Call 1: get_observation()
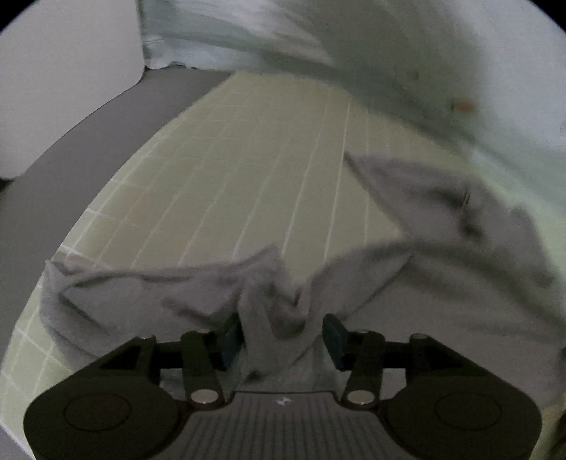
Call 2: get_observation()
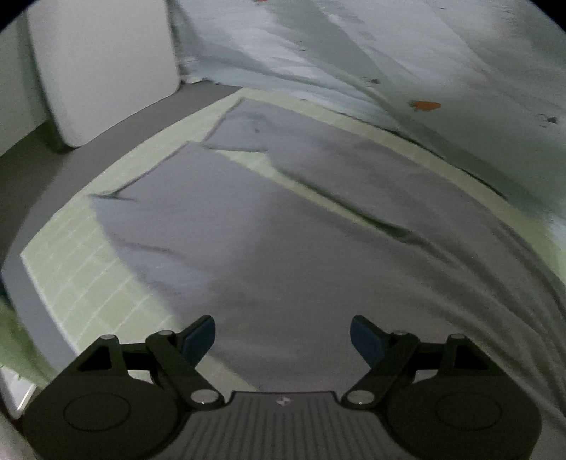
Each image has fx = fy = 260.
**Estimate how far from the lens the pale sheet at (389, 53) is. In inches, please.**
Roughly 15.0 in.

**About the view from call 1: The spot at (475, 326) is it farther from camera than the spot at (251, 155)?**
Nope.

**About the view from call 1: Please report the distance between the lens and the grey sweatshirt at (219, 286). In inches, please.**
7.7 in.

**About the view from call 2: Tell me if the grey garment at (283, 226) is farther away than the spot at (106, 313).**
Yep.

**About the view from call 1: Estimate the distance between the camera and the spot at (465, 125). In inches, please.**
That's 16.5 in.

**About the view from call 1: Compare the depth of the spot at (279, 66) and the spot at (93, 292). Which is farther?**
The spot at (279, 66) is farther.

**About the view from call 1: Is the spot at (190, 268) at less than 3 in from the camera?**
Nope.

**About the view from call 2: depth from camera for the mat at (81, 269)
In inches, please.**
I'd say 11.2 in.

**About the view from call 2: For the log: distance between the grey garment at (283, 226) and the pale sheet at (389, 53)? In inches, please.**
That's roughly 16.5 in.

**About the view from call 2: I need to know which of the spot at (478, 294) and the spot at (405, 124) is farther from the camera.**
The spot at (405, 124) is more distant.

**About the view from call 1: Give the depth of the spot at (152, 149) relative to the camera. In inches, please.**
Roughly 10.9 in from the viewpoint.

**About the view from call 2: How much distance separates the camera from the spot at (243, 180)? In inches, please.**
It's about 15.6 in away.

